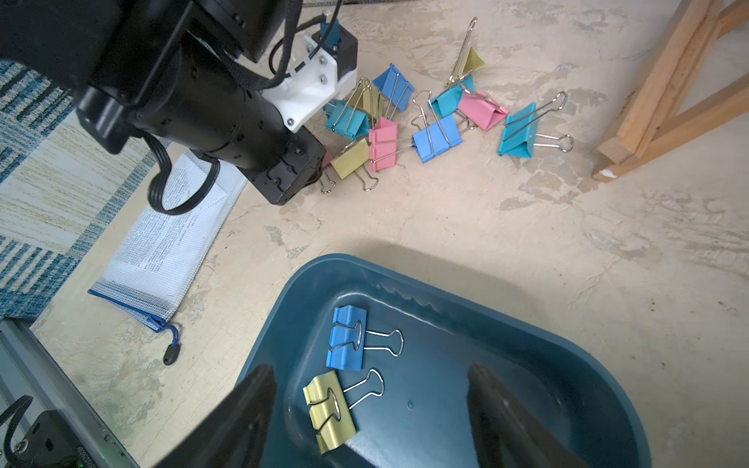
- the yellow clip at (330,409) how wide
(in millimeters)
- 32 mm.
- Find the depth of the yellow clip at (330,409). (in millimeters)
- 217 mm.
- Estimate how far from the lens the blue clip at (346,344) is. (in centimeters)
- 23.4 cm.
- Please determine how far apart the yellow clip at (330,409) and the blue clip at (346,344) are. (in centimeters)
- 4.8 cm.
